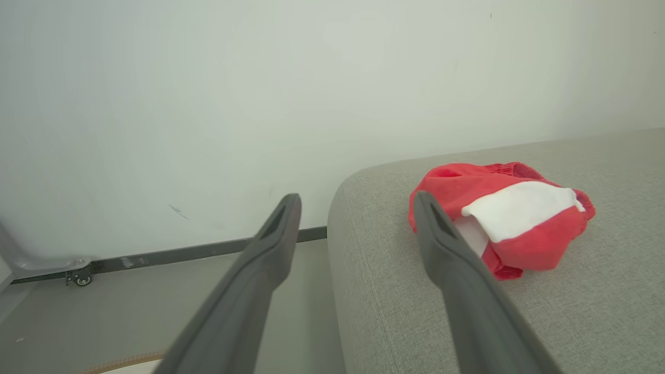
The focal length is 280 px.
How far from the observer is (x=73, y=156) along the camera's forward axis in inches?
29.40

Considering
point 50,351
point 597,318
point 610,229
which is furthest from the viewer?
point 50,351

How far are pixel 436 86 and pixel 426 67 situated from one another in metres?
0.054

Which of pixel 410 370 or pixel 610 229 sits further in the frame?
pixel 610 229

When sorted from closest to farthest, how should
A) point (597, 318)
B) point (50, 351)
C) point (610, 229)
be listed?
1. point (597, 318)
2. point (610, 229)
3. point (50, 351)

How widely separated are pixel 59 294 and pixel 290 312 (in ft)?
2.346

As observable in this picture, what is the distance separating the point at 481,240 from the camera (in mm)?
247

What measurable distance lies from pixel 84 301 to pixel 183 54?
0.736m

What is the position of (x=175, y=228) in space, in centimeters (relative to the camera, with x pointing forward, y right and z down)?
(86.8, -47.0, 12.5)

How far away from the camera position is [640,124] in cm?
82.4

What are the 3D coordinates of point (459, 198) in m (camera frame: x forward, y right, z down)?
(0.246, 0.112, 0.010)

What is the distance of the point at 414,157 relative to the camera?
832 mm

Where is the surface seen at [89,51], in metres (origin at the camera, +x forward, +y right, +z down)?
(0.653, -0.528, -0.296)

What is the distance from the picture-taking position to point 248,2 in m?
0.632

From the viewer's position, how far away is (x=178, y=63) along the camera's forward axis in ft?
2.225

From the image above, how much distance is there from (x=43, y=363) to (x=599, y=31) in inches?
61.35

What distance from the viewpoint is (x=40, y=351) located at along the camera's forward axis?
65.4cm

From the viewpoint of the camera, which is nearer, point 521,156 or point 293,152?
point 521,156

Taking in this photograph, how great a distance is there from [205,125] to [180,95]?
8.3 cm

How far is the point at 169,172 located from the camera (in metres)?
0.790

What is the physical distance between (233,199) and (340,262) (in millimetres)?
520

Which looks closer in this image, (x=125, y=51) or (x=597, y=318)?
(x=597, y=318)

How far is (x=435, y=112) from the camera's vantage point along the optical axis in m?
0.773
